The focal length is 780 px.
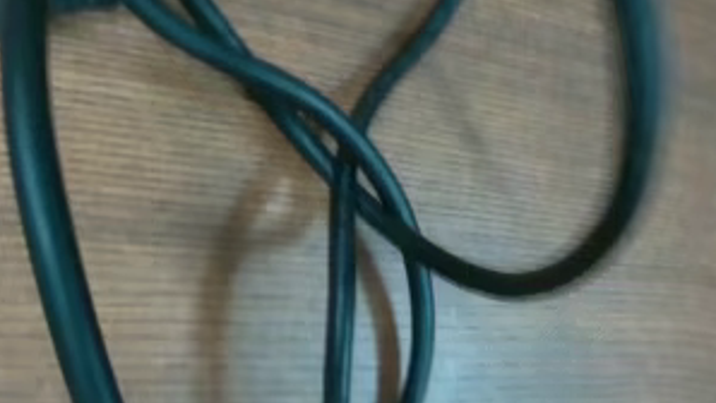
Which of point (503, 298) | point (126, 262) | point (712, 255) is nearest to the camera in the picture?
point (126, 262)

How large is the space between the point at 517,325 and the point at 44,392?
12.4cm

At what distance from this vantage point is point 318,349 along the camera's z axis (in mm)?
182

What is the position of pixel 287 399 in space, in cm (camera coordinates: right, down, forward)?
(-1.7, 4.6, 17.7)

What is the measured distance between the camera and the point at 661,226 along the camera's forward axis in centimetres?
24.7

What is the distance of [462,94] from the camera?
21.0cm

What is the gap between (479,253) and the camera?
0.21 m

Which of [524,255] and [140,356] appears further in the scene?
[524,255]

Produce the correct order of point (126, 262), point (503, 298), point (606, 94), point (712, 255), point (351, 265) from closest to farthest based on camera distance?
point (126, 262) < point (351, 265) < point (503, 298) < point (606, 94) < point (712, 255)

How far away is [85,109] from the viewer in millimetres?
159

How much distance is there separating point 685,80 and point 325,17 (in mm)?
131

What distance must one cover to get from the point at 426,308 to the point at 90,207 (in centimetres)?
8.4

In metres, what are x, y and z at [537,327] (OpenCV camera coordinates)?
(0.049, 0.035, 0.218)

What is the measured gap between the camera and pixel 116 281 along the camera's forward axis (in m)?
0.16

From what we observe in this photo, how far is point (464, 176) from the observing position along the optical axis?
0.21m

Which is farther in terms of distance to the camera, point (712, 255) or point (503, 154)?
point (712, 255)

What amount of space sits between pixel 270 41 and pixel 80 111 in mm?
47

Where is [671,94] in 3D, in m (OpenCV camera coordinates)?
(0.098, -0.033, 0.253)

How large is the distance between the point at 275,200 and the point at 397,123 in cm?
4.0

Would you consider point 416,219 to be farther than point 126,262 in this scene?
Yes

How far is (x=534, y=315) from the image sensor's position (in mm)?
218

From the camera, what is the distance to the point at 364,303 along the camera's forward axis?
19.0 centimetres

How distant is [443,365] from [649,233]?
8.6cm
